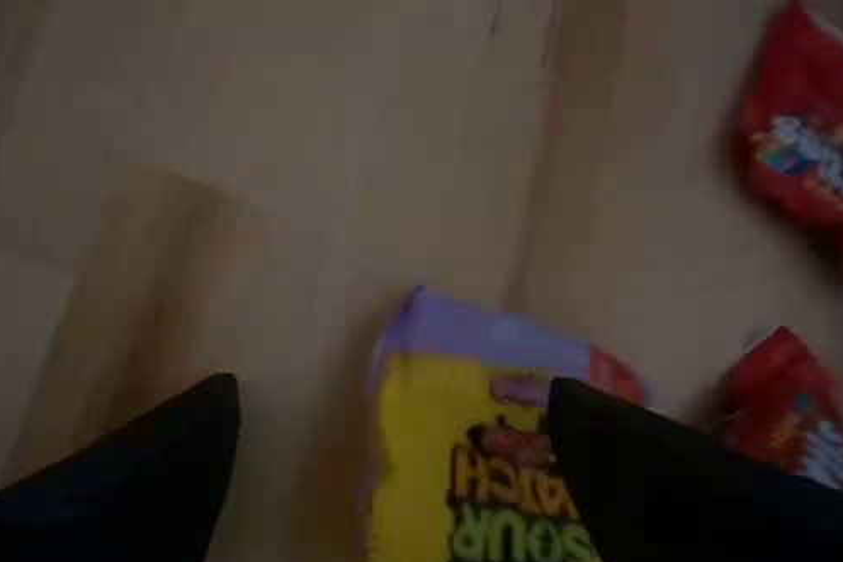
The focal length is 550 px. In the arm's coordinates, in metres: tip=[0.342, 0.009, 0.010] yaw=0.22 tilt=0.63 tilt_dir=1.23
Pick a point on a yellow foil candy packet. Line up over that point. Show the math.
Yellow foil candy packet: at (478, 540)
Spot straight below the gripper: (399, 406)
Error right in the image ≈ 0.012 m
Error up in the image ≈ -0.025 m
Image right, in the arm's axes = (cos(yaw), sin(yaw)) = (cos(0.22), sin(0.22)) = (0.976, 0.218)
Image up, in the arm's axes = (-sin(yaw), cos(yaw)) = (-0.218, 0.976)
Move = error right × image right + error up × image up = 0.012 × (0.976, 0.218) + (-0.025) × (-0.218, 0.976) = (0.017, -0.022) m
Goal = tip + move = (0.342, 0.009) + (0.017, -0.022) = (0.359, -0.013) m
Length of the move = √(0.017² + (-0.022)²) = 0.028 m
Lined up to begin with (within 0.02 m)? 0.028 ≥ 0.02, so no
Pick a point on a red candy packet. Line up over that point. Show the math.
Red candy packet: at (814, 111)
Spot straight below the gripper: (399, 406)
Error right in the image ≈ 0.149 m
Error up in the image ≈ 0.093 m
Image right, in the arm's axes = (cos(yaw), sin(yaw)) = (cos(0.22), sin(0.22)) = (0.976, 0.218)
Image up, in the arm's axes = (-sin(yaw), cos(yaw)) = (-0.218, 0.976)
Move = error right × image right + error up × image up = 0.149 × (0.976, 0.218) + 0.093 × (-0.218, 0.976) = (0.125, 0.123) m
Goal = tip + move = (0.342, 0.009) + (0.125, 0.123) = (0.467, 0.132) m
Length of the move = √(0.125² + 0.123²) = 0.175 m
Lined up to begin with (within 0.02 m)? 0.175 ≥ 0.02, so no
